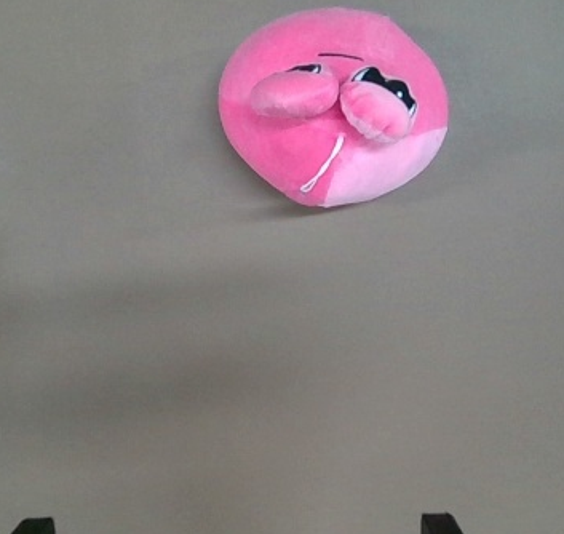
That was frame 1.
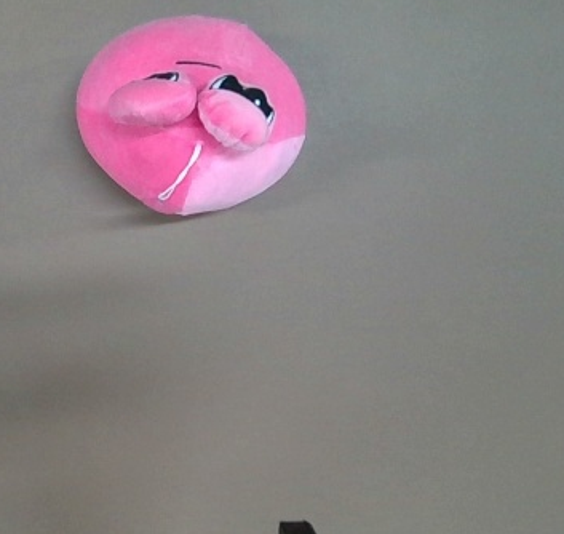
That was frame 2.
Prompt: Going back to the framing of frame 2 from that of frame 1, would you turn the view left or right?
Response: right

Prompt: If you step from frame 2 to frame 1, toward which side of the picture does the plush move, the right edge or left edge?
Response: right edge

